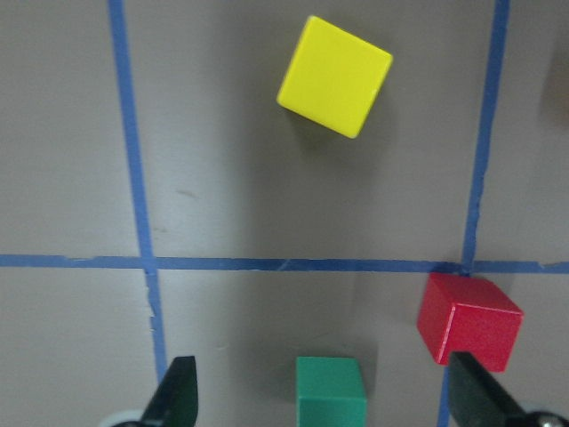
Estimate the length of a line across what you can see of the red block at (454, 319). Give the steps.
True span: about 6.8 cm
Edge pixels: (419, 315), (518, 329)
Apparent span = sqrt((518 - 419)^2 + (329 - 315)^2) = 100 px
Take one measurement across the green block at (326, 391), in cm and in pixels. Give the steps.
True span: about 4.8 cm
Edge pixels: (297, 391), (364, 391)
Apparent span = 364 - 297 = 67 px
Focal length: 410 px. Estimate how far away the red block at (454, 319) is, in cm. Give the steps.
Distance = focal length * true span / apparent span = 410 * 6.8 / 100 = 27.9 cm
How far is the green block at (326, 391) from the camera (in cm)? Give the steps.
Distance = focal length * true span / apparent span = 410 * 4.8 / 67 = 29.4 cm
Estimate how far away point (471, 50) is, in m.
0.269
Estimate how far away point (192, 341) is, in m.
0.336
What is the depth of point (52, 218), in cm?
30.6
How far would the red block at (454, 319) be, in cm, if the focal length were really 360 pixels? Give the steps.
Distance = focal length * true span / apparent span = 360 * 6.8 / 100 = 24.5 cm
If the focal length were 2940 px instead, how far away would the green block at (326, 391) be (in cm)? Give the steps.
Distance = focal length * true span / apparent span = 2940 * 4.8 / 67 = 210.6 cm
